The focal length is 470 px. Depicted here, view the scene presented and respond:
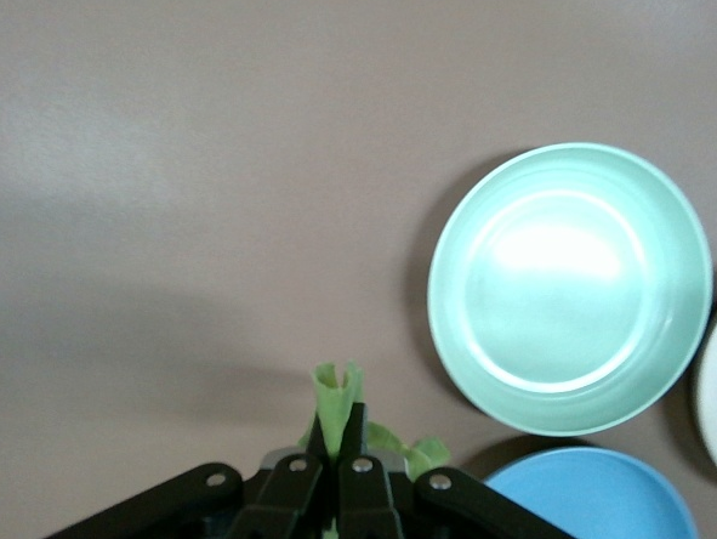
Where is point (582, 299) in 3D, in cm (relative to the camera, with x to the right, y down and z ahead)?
(16.1, 2.1, 33.2)

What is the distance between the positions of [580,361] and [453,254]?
12.4 centimetres

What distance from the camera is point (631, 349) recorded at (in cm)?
33.8

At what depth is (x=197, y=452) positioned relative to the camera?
330 millimetres

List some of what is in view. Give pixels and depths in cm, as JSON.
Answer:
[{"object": "lettuce", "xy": [335, 404], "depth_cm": 15.4}, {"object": "mint plate", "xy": [570, 288], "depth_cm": 33.0}]

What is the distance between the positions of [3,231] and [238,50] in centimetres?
19.2

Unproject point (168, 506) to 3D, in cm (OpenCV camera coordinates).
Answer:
(-4.2, 5.2, 10.4)

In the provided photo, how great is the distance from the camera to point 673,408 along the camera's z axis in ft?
1.157

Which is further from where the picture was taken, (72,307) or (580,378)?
(580,378)

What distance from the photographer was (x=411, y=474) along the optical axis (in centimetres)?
16.6

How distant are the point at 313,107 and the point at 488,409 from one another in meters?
0.235

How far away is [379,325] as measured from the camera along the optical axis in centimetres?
33.1

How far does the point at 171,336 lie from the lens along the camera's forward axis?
0.321 m

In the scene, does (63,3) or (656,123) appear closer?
(63,3)

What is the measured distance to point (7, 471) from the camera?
1.054 ft

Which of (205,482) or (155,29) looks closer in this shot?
(205,482)

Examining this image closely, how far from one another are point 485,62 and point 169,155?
8.74 inches

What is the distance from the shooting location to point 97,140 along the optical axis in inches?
12.04
